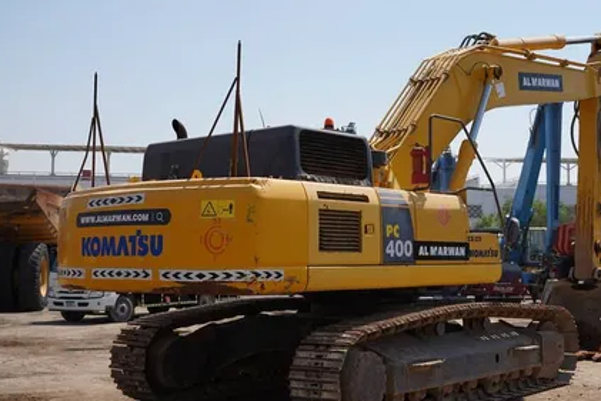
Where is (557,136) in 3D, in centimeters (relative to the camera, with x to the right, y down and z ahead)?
(694, -174, 2438)

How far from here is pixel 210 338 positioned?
993 cm

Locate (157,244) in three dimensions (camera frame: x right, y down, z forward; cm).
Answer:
(-119, 37, 774)

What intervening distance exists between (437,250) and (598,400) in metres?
2.61

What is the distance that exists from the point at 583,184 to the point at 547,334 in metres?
3.85

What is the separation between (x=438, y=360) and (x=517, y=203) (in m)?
16.9

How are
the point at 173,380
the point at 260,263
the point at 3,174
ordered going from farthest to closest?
the point at 3,174 > the point at 173,380 > the point at 260,263

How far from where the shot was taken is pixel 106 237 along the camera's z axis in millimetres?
8173

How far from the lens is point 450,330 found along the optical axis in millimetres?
9822

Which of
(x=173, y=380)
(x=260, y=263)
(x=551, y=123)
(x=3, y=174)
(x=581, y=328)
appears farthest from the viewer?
(x=3, y=174)

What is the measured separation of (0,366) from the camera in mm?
12929

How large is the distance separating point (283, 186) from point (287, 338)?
9.05ft

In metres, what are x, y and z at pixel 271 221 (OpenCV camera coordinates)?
(-0.23, 0.17, 7.41)

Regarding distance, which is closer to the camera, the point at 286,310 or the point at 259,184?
the point at 259,184

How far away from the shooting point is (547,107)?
23577 millimetres

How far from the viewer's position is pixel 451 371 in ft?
29.5

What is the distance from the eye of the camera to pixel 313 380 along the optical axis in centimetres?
776

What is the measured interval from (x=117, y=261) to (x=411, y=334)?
3.02 m

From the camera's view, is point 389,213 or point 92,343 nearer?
point 389,213

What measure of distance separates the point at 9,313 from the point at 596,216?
51.0 ft

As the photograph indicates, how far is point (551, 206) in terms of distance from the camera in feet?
84.7

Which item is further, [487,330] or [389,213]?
[487,330]

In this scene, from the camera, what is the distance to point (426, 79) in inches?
446
